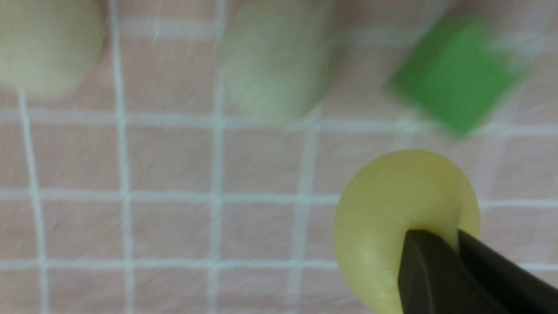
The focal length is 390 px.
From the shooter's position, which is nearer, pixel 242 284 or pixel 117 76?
pixel 117 76

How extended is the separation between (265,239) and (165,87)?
0.289 feet

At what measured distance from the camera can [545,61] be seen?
18.8 cm

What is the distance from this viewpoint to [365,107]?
0.603 feet

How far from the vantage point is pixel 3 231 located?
0.201 m

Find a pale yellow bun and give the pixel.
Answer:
(392, 205)

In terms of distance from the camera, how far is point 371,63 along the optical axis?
6.99 inches

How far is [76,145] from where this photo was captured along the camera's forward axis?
184 mm

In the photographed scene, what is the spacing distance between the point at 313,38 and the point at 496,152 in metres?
0.115

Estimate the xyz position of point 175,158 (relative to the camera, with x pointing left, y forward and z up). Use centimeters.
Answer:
(5.0, 18.6, 0.1)

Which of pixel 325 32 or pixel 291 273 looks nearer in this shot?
pixel 325 32

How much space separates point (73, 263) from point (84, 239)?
1.6 centimetres

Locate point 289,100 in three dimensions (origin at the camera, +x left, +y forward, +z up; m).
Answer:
(-0.003, 0.170, 0.027)

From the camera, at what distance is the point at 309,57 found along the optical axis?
0.163m

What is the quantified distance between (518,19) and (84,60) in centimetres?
19.4

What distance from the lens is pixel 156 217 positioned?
0.643ft

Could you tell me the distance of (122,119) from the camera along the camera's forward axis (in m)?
0.179
